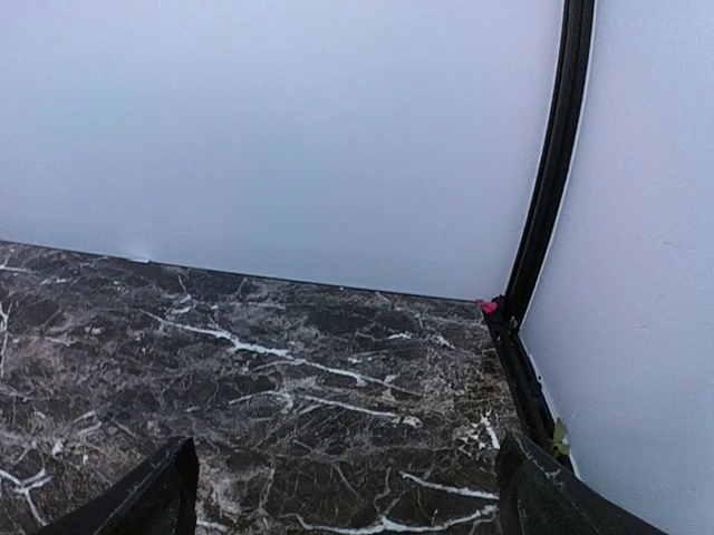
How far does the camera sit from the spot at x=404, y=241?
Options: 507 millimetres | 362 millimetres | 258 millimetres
507 millimetres
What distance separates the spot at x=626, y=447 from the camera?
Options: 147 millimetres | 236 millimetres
236 millimetres
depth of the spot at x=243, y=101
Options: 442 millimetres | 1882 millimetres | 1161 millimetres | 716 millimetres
442 millimetres
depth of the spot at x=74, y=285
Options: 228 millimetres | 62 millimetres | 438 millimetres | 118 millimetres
438 millimetres
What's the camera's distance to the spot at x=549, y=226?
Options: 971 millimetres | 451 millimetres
451 millimetres
